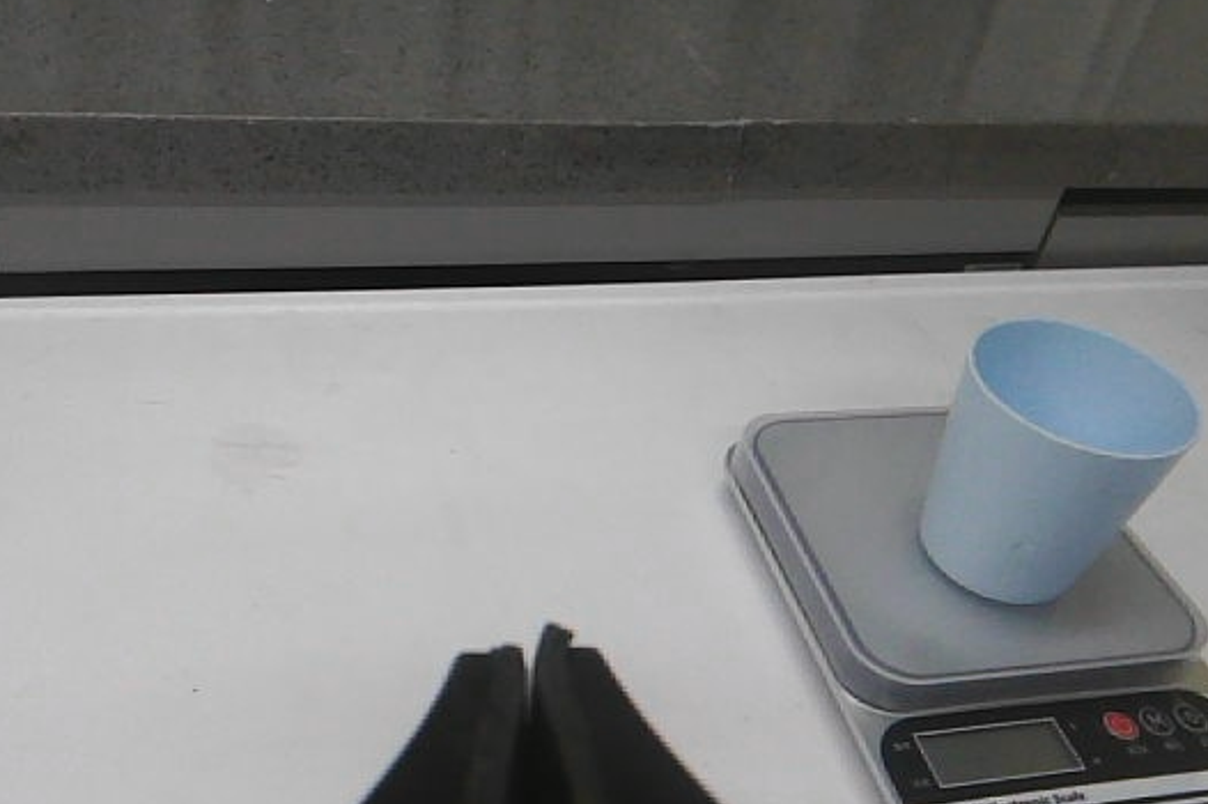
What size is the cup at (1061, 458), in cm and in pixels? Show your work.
True span ≈ 9.9 cm
Edges: (1014, 602), (1103, 334)
Apparent span = √((1103 - 1014)² + (602 - 334)²) = 282 px
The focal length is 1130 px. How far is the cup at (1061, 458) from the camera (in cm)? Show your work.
Distance = focal length · true span / apparent span = 1130 · 9.9 / 282 = 39.7 cm
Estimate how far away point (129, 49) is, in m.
0.55
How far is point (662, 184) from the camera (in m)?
0.56
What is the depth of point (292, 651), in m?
0.40
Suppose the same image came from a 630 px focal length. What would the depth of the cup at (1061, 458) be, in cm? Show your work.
Distance = focal length · true span / apparent span = 630 · 9.9 / 282 = 22.1 cm
